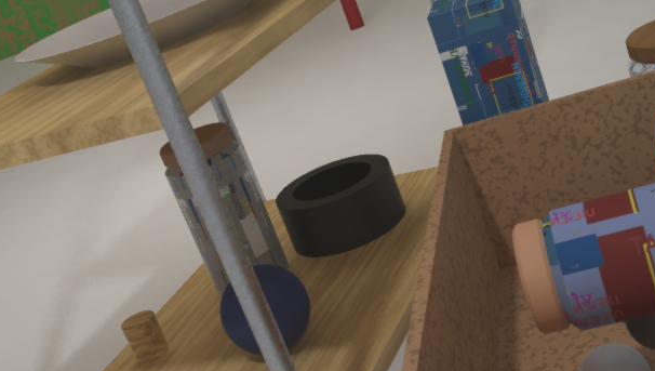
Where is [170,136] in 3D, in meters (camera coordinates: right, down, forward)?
(-0.082, -0.025, 0.530)

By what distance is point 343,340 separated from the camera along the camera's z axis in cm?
73.5

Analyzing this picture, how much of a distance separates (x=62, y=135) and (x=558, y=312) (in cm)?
28.4

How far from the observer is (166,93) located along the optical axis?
0.52 meters

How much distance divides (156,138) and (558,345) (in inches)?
42.24

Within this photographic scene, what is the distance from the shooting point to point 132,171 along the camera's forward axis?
58.13 inches

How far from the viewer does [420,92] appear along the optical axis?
51.88 inches

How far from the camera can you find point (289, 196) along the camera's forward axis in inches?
36.27

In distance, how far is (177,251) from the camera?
3.558 feet

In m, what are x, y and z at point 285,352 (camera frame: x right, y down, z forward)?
(-0.023, 0.094, 0.575)

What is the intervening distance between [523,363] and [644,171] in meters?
0.18

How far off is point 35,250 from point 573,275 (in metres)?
0.94

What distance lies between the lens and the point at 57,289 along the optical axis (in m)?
1.11

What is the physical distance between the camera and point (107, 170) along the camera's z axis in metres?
1.54

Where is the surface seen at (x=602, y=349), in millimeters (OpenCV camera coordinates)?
(151, 90, 551)

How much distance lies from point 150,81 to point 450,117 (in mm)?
698

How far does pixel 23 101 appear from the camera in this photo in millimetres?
717
